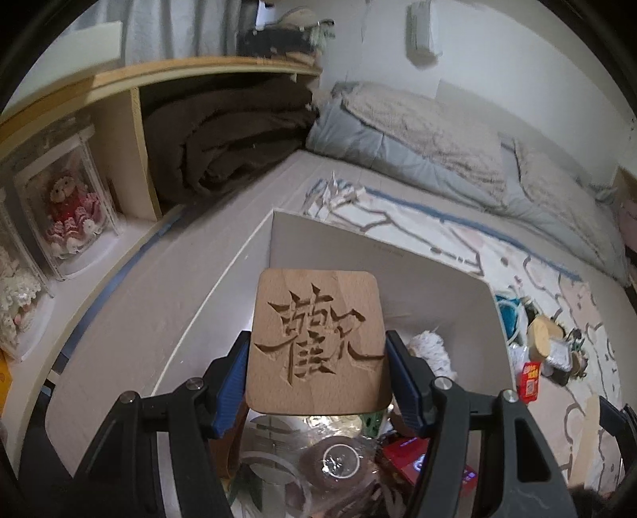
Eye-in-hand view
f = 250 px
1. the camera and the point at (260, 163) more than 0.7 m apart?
No.
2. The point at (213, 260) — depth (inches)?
Roughly 14.2 in from the viewpoint.
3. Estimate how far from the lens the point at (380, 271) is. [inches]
10.4 in, roughly.
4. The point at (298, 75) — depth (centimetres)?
Somewhere near 84.4 cm.
